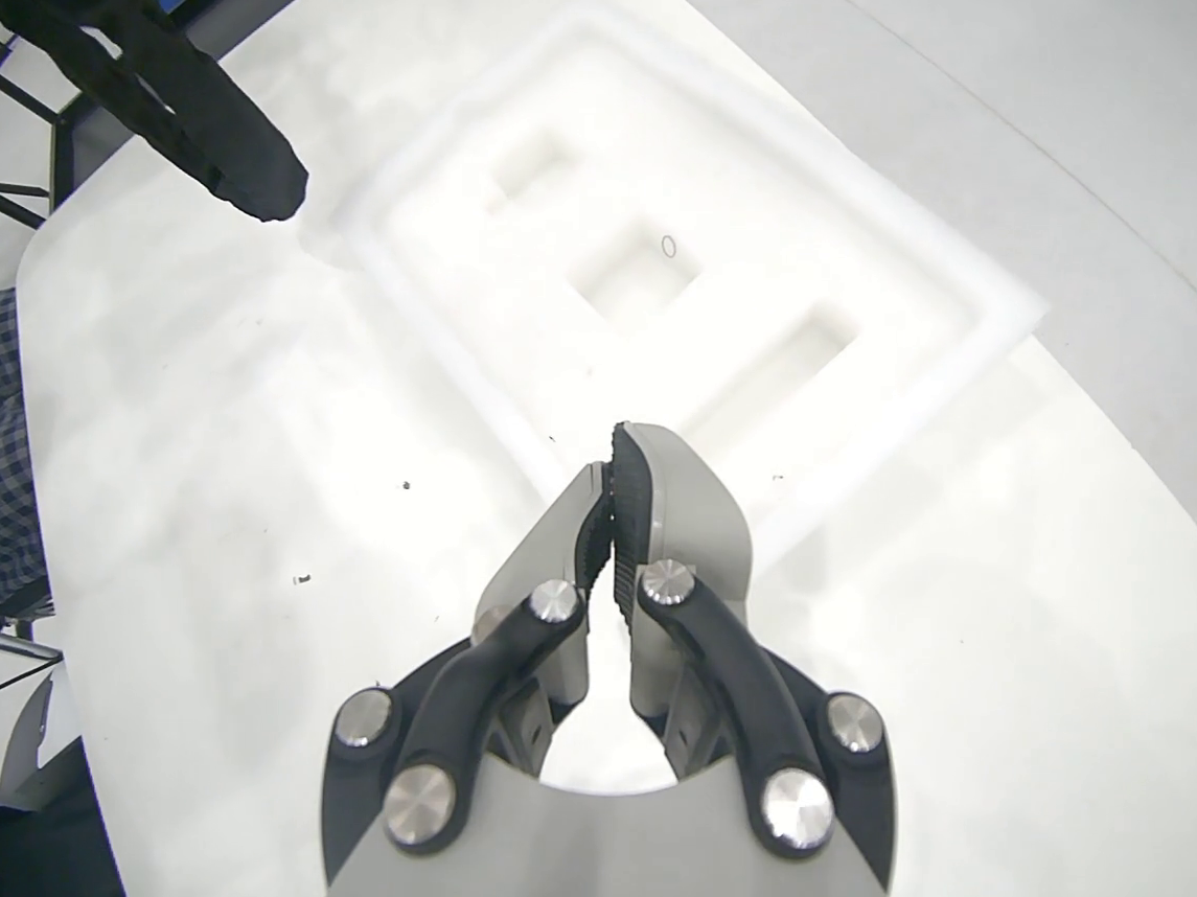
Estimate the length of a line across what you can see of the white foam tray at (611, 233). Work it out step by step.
True size ≈ 21.0 cm
Edge pixels: (497, 436), (828, 135)
Size in pixels = √((828 - 497)² + (436 - 135)²) = 447 px
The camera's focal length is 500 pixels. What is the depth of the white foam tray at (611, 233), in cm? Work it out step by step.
Depth = focal length · true size / size in pixels = 500 · 21.0 / 447 = 23.5 cm
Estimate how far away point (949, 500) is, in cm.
21.4
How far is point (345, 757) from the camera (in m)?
0.066
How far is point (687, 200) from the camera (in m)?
0.242
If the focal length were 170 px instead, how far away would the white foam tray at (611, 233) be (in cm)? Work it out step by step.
Depth = focal length · true size / size in pixels = 170 · 21.0 / 447 = 8.0 cm
